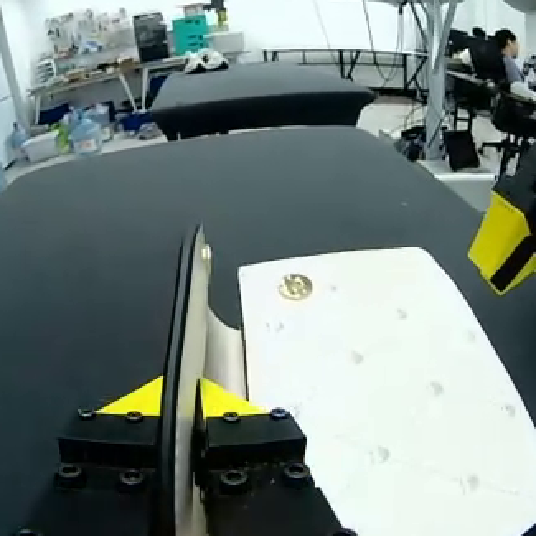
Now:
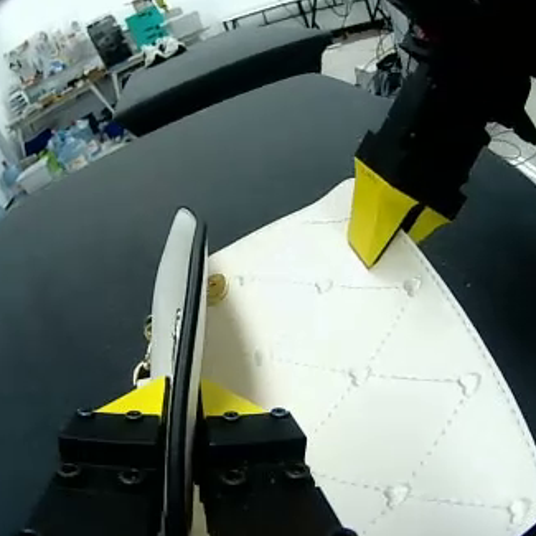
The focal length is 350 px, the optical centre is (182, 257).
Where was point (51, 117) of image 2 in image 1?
[73, 94]
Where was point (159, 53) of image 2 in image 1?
[201, 63]
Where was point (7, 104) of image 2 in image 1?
[34, 69]
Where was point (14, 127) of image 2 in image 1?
[34, 93]
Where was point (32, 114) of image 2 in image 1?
[55, 85]
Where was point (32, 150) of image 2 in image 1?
[45, 120]
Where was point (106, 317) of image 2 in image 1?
[154, 298]
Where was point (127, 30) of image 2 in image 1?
[171, 31]
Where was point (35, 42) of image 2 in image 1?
[79, 16]
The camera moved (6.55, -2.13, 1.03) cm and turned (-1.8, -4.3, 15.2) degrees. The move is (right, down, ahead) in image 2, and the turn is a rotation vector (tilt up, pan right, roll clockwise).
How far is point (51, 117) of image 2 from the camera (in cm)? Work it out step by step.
Same point in image 1: (73, 94)
Lens distortion: too large to triangulate
Estimated depth ≈ 429.6 cm
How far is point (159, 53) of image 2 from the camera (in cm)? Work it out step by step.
Same point in image 1: (201, 63)
Lens distortion: too large to triangulate
Estimated depth ≈ 170.4 cm
